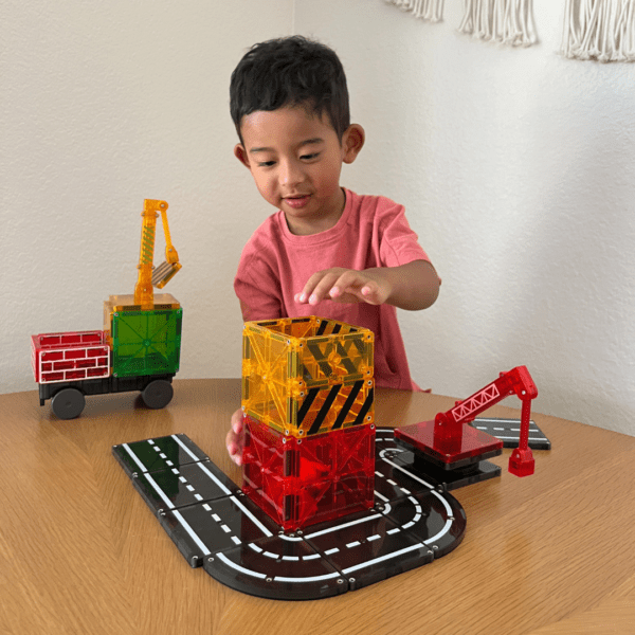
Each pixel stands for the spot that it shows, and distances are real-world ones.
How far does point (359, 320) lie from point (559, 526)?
0.47 m

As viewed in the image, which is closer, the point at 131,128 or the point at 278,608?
the point at 278,608

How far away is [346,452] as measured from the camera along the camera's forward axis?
1.77ft

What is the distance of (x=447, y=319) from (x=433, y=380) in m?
0.13

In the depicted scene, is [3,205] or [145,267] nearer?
[145,267]

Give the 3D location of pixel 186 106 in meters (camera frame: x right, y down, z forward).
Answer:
(-0.26, -0.43, 1.20)

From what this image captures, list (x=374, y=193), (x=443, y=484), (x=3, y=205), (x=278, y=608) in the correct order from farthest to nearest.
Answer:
(x=374, y=193)
(x=3, y=205)
(x=443, y=484)
(x=278, y=608)

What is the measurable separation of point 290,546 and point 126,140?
0.90 m

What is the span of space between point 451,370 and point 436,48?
0.62 metres

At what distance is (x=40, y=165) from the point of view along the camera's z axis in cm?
104

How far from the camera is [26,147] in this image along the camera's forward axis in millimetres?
1019

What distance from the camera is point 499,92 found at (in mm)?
1027

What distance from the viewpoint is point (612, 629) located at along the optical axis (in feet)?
1.31

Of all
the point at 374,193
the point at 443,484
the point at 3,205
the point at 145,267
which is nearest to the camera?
the point at 443,484

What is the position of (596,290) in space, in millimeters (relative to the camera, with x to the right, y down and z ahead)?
(449, -43, 950)

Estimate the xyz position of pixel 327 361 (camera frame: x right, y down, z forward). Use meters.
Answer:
(0.01, 0.04, 0.51)

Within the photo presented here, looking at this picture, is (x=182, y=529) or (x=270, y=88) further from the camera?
(x=270, y=88)

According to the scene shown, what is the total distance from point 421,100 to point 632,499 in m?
0.84

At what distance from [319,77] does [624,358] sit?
64 centimetres

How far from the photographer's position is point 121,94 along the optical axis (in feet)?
3.64

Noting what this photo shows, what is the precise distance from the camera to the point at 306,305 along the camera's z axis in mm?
913

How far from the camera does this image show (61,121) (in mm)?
1051

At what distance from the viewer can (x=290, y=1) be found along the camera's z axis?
1.33 m
